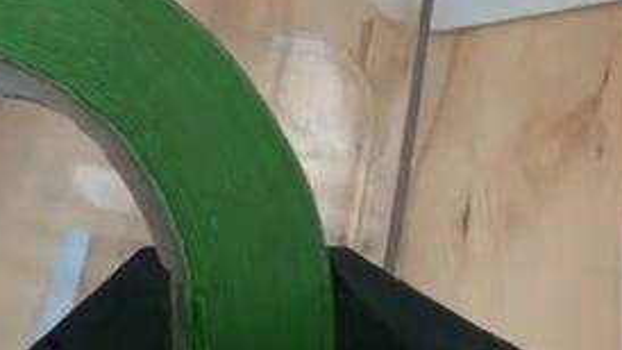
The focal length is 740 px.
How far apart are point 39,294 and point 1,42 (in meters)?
0.15

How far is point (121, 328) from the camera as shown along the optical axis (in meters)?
0.07

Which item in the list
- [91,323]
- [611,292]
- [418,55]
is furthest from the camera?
[418,55]

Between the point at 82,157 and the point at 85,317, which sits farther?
the point at 82,157

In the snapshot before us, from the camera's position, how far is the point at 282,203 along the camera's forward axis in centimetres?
9.5

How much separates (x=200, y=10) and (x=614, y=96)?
146 mm

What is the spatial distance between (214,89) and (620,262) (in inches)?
6.93

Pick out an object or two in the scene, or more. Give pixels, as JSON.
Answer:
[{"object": "clear bin", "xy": [387, 5]}]

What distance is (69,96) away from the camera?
3.60 inches

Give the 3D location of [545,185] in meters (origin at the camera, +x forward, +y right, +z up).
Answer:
(0.244, 0.072, -0.003)

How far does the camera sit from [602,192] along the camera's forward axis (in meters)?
0.24

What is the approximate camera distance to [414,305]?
88 mm

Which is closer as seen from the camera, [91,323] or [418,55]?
[91,323]

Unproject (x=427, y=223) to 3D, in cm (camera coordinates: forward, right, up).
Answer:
(23.9, 3.5, -1.5)

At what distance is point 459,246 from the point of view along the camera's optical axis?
0.23 metres

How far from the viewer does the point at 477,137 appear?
252mm

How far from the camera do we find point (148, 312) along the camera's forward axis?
8.1cm

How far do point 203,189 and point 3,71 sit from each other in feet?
0.10
